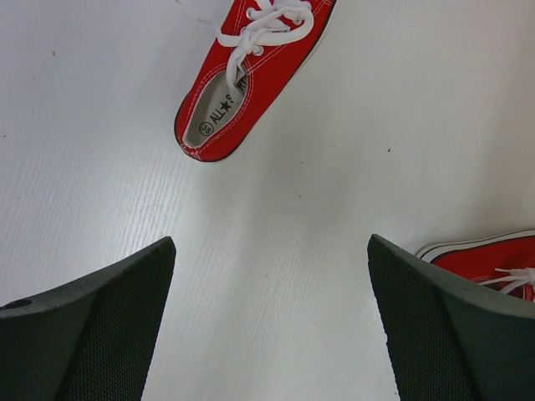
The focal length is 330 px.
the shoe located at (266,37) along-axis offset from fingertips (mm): 194
